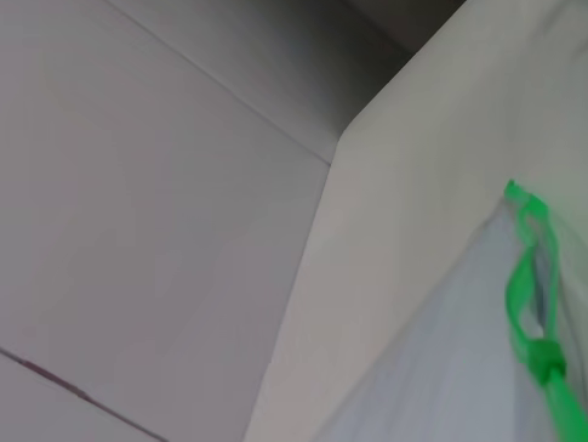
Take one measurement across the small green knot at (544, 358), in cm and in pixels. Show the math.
Actual size ≈ 1.7 cm
Edges: (527, 368), (561, 350)
Size in the image = √((561 − 527)² + (368 − 350)²) = 38 px
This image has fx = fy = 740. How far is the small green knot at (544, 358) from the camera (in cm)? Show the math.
Distance = focal length × actual size ÷ size in the image = 740 × 1.7 ÷ 38 = 33.1 cm
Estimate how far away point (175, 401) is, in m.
0.53
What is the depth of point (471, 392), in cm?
34.0
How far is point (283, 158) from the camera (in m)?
0.78
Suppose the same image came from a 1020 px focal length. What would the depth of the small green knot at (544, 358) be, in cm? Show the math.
Distance = focal length × actual size ÷ size in the image = 1020 × 1.7 ÷ 38 = 45.6 cm
